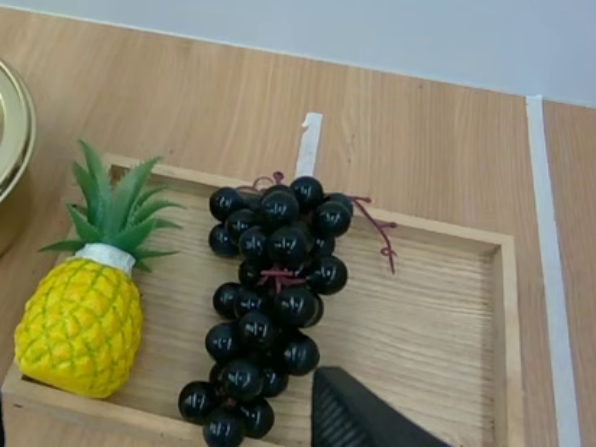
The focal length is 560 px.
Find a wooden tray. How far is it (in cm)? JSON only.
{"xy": [426, 334], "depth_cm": 32.1}
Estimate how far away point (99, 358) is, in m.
0.259
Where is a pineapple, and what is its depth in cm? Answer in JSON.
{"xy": [78, 333], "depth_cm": 25.6}
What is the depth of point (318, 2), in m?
0.404
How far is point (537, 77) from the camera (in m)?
0.416
